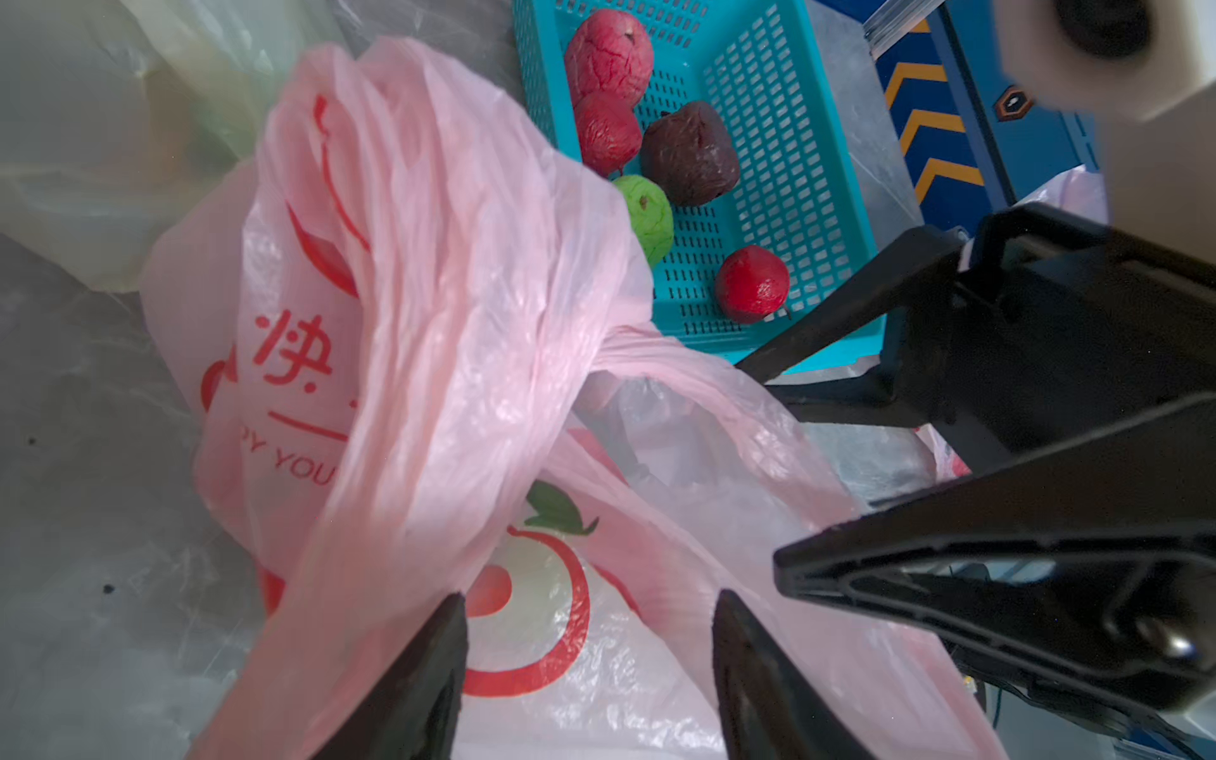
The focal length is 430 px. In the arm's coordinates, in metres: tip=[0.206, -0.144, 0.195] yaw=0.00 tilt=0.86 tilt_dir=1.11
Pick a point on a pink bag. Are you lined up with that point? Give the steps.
Pink bag: at (396, 525)
Going straight down, the gripper lands at: (454, 546)
Offset right in the image ≈ -0.043 m
Offset up in the image ≈ 0.019 m
Image right, in the arm's axes = (cos(yaw), sin(yaw)) = (cos(0.00), sin(0.00)) = (1.000, 0.000)
Image up, in the arm's axes = (-sin(yaw), cos(yaw)) = (0.000, 1.000)
Move = offset right × image right + offset up × image up = -0.043 × (1.000, 0.000) + 0.019 × (0.000, 1.000) = (-0.043, 0.019) m
Goal = tip + move = (0.206, -0.144) + (-0.043, 0.019) = (0.163, -0.125) m
Distance to move = √((-0.043)² + 0.019²) = 0.047 m
Lined up (within 0.02 m)? 0.047 ≥ 0.02, so no
